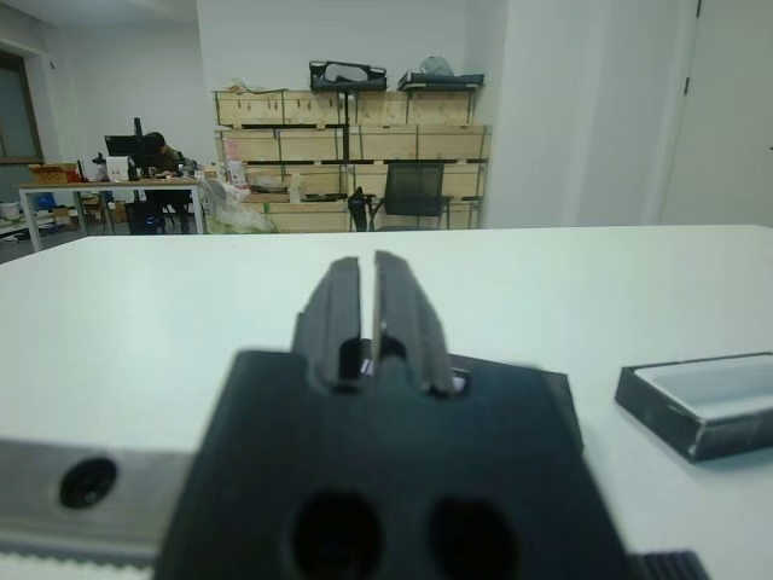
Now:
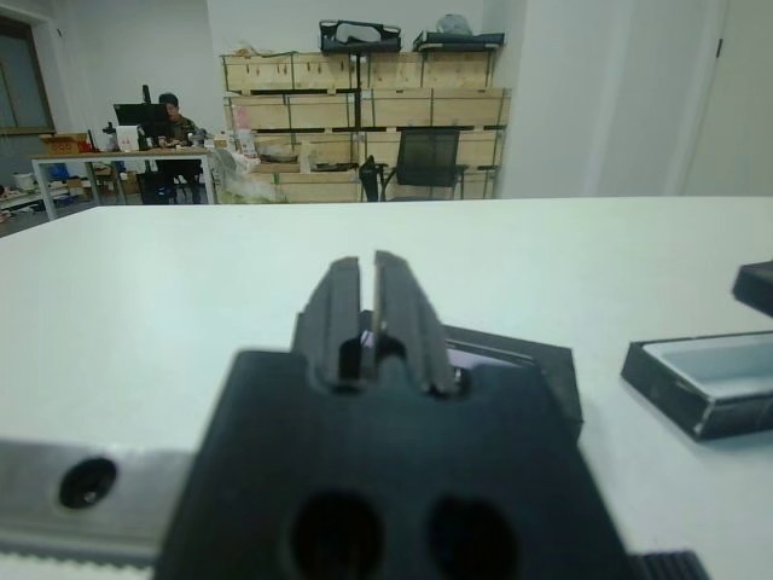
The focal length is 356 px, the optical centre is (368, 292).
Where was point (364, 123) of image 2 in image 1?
[352, 156]
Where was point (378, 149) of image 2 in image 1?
[366, 180]
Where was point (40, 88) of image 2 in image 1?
[30, 119]
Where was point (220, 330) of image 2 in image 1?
[214, 360]
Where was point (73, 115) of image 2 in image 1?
[62, 146]
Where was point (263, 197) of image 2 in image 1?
[253, 226]
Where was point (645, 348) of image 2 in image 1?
[636, 373]
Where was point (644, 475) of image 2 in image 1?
[644, 499]
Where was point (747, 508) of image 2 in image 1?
[745, 527]
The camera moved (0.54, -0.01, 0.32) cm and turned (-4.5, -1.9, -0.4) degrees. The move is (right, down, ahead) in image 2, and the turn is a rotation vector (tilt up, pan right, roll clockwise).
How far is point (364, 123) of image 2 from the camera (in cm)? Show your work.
Match in image 1: (352, 156)
Lens distortion: small
With the camera's turn undone = (352, 156) rotated by (4.5, 1.9, 0.4) degrees = (365, 123)
Parallax in x = 365 − 364 = 1 px, too small to triangulate
Estimated depth ≈ 287.3 cm
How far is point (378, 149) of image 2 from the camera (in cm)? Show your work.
Match in image 1: (366, 180)
Lens distortion: small
With the camera's turn undone = (366, 180) rotated by (4.5, 1.9, 0.4) degrees = (379, 148)
Parallax in x = 379 − 378 = 1 px, too small to triangulate
Estimated depth ≈ 292.6 cm
